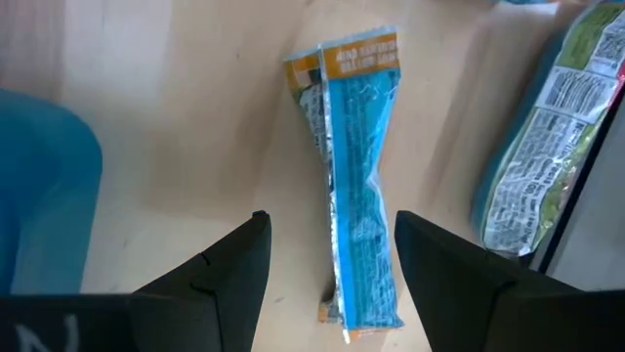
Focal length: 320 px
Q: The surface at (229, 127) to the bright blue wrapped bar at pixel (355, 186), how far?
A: Looks like 5.5 cm.
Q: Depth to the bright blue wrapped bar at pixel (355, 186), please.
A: It's about 11.6 cm away.
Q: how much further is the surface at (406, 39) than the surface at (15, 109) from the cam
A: 3.9 cm behind.
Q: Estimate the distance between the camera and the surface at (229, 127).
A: About 12.6 cm.
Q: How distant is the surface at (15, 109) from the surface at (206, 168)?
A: It's about 6.1 cm.
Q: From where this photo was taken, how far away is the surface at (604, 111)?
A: 13.7 cm.
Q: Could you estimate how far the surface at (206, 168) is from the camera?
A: Approximately 12.8 cm.
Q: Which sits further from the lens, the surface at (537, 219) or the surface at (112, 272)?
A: That would be the surface at (537, 219).
